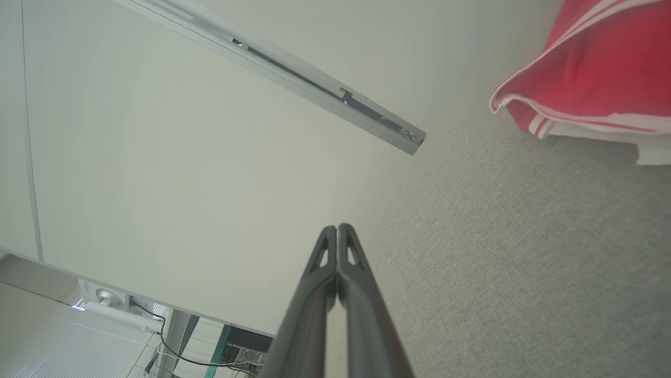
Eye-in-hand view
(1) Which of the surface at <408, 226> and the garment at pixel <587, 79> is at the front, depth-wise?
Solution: the garment at pixel <587, 79>
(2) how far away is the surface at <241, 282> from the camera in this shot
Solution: 98.6 cm
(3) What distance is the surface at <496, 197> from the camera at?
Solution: 22.0 cm
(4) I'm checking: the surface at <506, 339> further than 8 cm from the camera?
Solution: yes
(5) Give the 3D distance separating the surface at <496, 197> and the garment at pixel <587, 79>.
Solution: 9.9 cm
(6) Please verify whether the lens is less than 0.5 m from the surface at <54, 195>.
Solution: no
